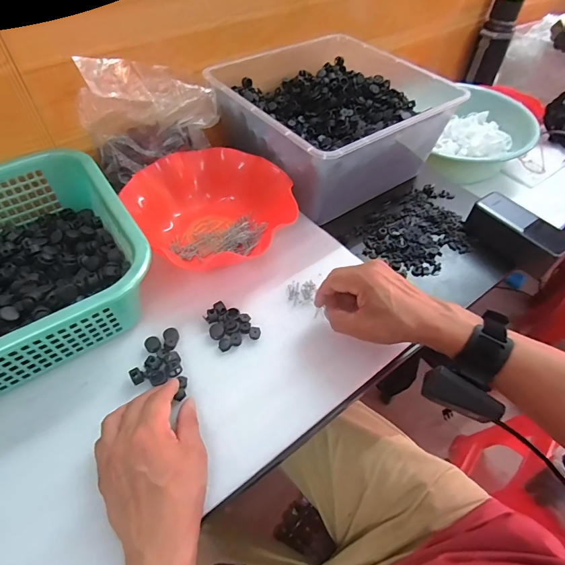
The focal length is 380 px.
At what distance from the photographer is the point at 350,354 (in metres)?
0.427

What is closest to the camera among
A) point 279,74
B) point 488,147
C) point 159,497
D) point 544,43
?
point 159,497

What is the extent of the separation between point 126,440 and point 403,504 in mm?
334

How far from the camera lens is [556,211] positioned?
2.541 feet

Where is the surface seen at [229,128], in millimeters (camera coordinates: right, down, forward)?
(-88, -257, 625)

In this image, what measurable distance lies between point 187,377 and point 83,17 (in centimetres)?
49.7

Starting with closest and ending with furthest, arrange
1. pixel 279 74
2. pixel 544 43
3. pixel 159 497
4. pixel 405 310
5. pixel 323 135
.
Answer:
pixel 159 497 → pixel 405 310 → pixel 323 135 → pixel 279 74 → pixel 544 43

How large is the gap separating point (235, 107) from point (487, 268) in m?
0.442

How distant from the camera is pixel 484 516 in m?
0.412

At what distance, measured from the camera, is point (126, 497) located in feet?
0.965

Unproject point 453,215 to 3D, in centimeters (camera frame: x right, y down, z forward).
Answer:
(26.8, -10.5, 59.0)

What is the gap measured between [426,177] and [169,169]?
1.399ft

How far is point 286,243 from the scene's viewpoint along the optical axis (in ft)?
1.752

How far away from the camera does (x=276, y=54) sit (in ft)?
2.098

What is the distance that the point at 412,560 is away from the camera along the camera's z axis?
379 mm

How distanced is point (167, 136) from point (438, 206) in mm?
431

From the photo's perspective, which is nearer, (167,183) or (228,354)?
(228,354)

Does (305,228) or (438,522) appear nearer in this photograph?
(438,522)

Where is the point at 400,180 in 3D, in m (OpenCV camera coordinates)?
(0.199, -0.172, 0.632)

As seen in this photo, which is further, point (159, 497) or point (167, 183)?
point (167, 183)

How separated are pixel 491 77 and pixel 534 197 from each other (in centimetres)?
43.2

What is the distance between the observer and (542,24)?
0.981 meters

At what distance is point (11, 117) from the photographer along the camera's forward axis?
0.714 meters
